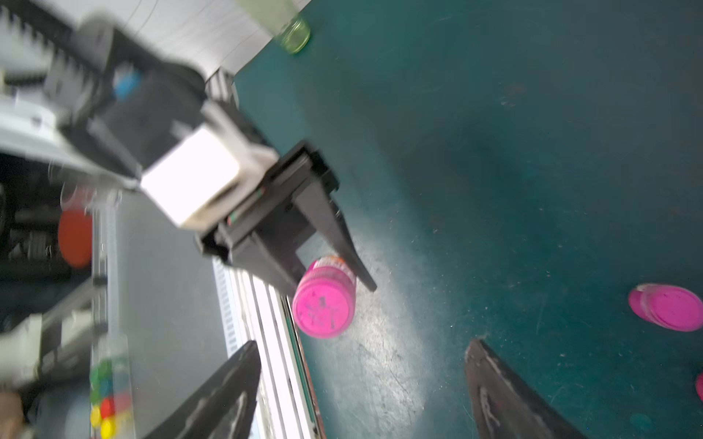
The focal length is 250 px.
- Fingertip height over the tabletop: 24.5cm
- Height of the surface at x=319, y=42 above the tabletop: 0.0cm
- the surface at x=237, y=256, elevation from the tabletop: 22.4cm
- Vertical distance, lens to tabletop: 34.1cm
